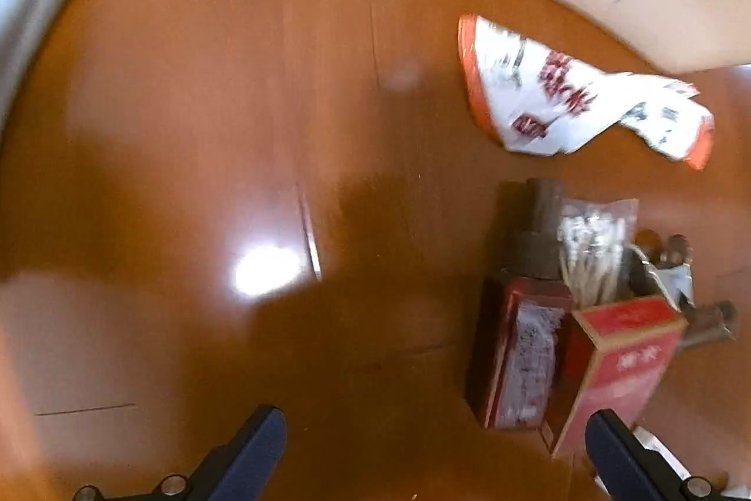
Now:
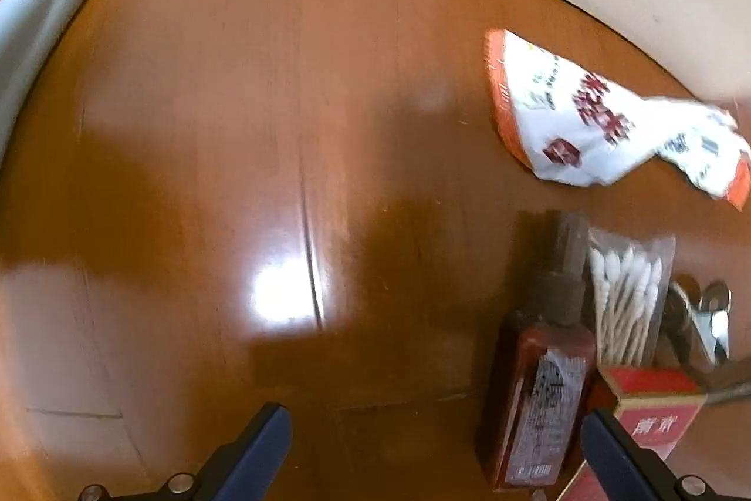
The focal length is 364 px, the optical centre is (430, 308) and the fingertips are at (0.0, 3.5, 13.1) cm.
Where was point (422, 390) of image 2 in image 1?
[415, 345]
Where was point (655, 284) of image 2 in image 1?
[619, 241]
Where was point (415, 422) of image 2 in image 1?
[410, 375]
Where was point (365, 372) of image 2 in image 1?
[361, 333]
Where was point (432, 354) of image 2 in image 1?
[423, 311]
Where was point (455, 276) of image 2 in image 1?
[439, 240]
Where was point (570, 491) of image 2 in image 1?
[563, 441]
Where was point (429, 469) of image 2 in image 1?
[427, 422]
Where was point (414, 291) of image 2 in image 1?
[404, 257]
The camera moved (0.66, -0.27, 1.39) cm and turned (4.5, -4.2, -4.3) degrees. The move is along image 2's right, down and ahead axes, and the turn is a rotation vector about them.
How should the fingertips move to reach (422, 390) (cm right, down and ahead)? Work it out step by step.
Match in image 1: (415, 345)
Lens distortion: small
With the camera's turn undone = (415, 345) rotated by (-4.5, 4.2, 4.3) degrees = (438, 374)
Shift in x = 438 - 422 = 16 px
Pixels from centre = 438 - 430 = 8 px
Depth = (focal length * move right - pixels from centre * move ahead) / shift = (364 * 0.66 - 8 * 1.39) / 16 = (240.24 - 11.12) / 16 = 229.12 / 16 = 14.3 cm
Right of the camera = (x - centre x) * depth / focal length = (422 - 430) * 14.3 / 364 = -0.3 cm
Down from the camera = (y - centre y) * depth / focal length = (390 - 308) * 14.3 / 364 = 3.2 cm
From the fingertips = (right, down, depth) - fingertips = (-0.3, 3.2, 14.3) - (0.0, 3.5, 13.1) = (-0.3, -0.3, 1.2) cm
Between the fingers? maybe
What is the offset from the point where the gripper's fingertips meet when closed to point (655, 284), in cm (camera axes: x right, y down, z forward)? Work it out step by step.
Match in image 1: (619, 241)
Lens distortion: too large to triangulate
Depth by eye ~ 14.4 cm
Right of the camera ~ 10.3 cm
Down from the camera ~ -1.1 cm
From the fingertips = (right, down, depth) - fingertips = (10.3, -1.1, 14.4) - (0.0, 3.5, 13.1) = (10.3, -4.6, 1.3) cm
Between the fingers? no
